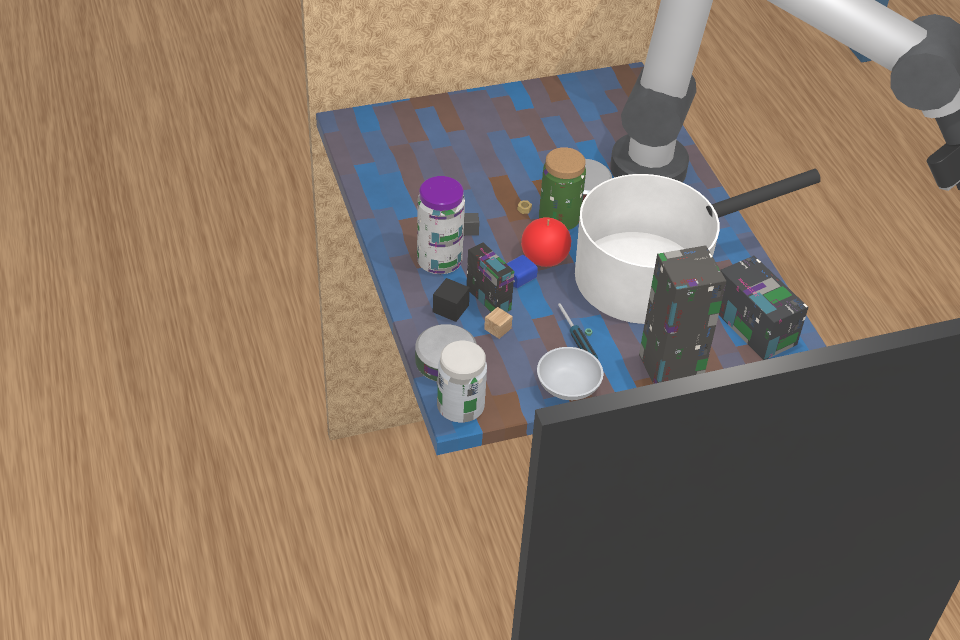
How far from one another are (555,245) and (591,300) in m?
0.096

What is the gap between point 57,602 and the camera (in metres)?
2.631

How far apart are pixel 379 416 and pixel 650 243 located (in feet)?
3.241

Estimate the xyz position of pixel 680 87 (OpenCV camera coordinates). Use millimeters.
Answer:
(300, -348, 2080)

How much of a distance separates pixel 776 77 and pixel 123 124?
1788mm

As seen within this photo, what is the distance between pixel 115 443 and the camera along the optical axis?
2.899m

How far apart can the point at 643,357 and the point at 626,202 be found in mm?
271

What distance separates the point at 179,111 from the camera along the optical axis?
3674 millimetres

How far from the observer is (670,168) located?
2189 millimetres

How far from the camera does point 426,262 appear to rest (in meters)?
2.036

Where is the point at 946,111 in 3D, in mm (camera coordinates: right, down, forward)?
(657, -294, 1954)

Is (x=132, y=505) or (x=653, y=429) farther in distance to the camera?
(x=132, y=505)

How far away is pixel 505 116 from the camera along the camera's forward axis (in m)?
2.320

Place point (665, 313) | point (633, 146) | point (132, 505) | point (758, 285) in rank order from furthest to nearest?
point (132, 505) → point (633, 146) → point (758, 285) → point (665, 313)

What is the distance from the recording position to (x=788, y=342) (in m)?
1.962

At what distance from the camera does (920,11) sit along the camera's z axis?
4142mm

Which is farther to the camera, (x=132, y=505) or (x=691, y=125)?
(x=691, y=125)
